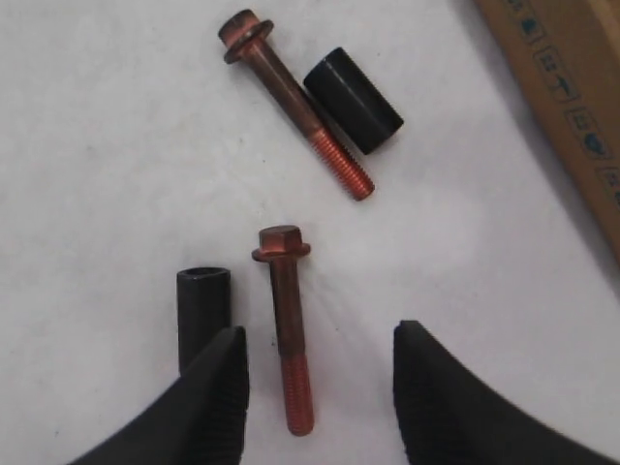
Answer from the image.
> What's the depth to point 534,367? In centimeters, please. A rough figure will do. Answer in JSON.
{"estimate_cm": 19}
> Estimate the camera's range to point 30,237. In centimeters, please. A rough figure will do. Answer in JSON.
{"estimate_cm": 17}
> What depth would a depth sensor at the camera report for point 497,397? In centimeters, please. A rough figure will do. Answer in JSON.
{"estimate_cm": 8}
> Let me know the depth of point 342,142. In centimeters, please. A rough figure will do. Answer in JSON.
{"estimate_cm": 17}
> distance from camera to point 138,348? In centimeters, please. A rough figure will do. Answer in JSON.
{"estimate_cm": 17}
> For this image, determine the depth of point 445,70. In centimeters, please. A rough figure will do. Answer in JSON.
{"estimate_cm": 18}
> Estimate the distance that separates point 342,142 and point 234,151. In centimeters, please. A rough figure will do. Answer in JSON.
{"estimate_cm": 4}
